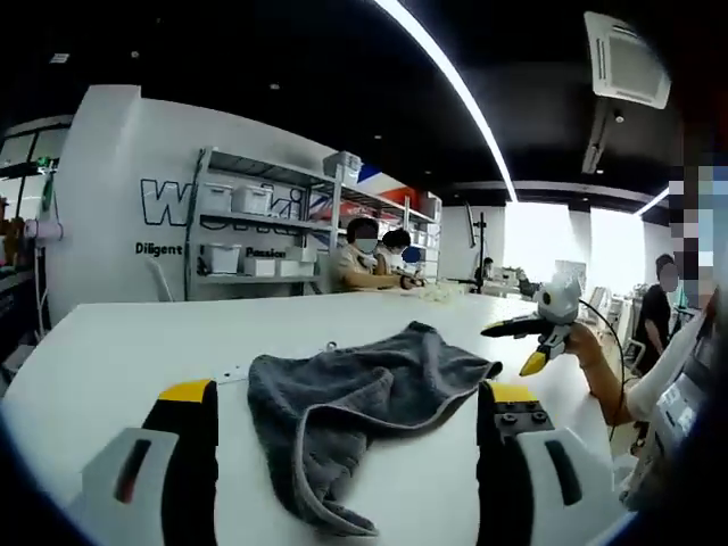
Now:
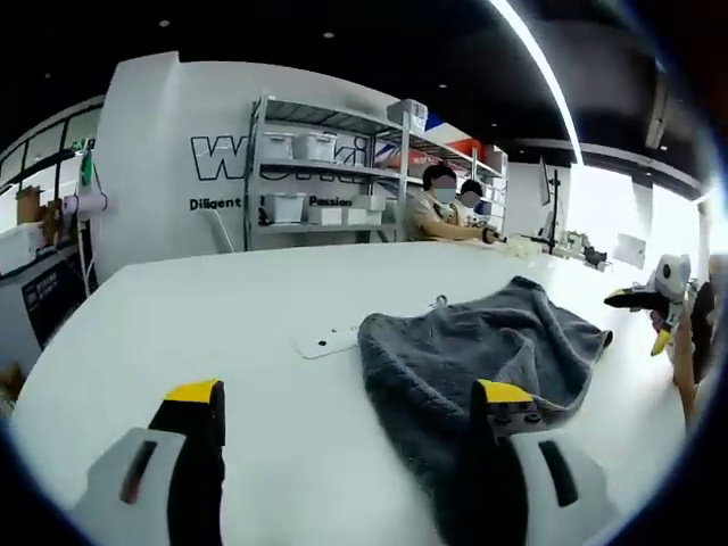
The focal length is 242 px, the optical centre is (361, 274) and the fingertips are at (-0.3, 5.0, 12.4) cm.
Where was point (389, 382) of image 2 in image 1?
[260, 400]
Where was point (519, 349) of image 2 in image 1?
[374, 382]
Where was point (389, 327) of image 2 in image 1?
[273, 364]
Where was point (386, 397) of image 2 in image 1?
[259, 410]
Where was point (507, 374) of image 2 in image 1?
[349, 400]
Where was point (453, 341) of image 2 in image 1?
[327, 377]
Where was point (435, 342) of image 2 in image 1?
[311, 377]
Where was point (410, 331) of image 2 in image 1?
[292, 368]
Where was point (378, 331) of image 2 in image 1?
[262, 367]
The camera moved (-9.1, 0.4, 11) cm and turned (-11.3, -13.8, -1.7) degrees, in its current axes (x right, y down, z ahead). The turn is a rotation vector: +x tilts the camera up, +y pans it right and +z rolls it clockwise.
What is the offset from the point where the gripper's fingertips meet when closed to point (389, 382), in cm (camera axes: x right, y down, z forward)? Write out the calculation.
Match in image 1: (260, 400)
Lens distortion: too large to triangulate
Depth ~ 19.9 cm
Right of the camera ~ 2.5 cm
Down from the camera ~ 9.6 cm
Offset = (right, down, depth) - fingertips = (2.5, 9.6, 19.9) - (-0.3, 5.0, 12.4) = (2.8, 4.6, 7.5) cm
Between the fingers? no
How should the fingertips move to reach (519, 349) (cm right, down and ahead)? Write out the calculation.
Match in image 1: (374, 382)
Lens distortion: too large to triangulate
Depth ~ 24.2 cm
Right of the camera ~ 19.5 cm
Down from the camera ~ 9.3 cm
Offset = (right, down, depth) - fingertips = (19.5, 9.3, 24.2) - (-0.3, 5.0, 12.4) = (19.8, 4.3, 11.8) cm
Between the fingers? no
